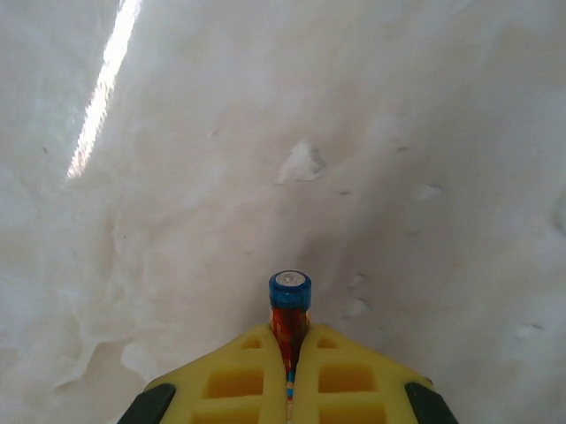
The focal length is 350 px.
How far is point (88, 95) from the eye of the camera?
9.4 cm

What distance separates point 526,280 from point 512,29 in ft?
0.28

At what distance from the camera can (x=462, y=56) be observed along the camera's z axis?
0.10 meters

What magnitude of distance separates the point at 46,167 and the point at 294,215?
7.5cm

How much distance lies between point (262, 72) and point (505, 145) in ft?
0.26

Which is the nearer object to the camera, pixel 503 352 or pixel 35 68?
pixel 35 68

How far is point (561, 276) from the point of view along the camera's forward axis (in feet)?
0.42

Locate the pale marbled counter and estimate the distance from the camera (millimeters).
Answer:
[266, 132], 102 millimeters

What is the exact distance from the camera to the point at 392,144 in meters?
0.11

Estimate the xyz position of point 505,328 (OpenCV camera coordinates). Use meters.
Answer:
(0.088, 0.044, 0.136)

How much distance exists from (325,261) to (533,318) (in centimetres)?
8.9

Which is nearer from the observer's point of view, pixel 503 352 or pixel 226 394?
pixel 226 394

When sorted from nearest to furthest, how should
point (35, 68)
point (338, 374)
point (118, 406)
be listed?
1. point (338, 374)
2. point (35, 68)
3. point (118, 406)

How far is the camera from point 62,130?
3.81 inches

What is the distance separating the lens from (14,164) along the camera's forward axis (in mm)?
99

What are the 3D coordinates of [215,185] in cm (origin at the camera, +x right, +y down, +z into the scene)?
(-2.1, -0.9, 10.6)

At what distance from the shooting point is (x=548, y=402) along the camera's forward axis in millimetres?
152

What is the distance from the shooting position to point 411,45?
0.10 m
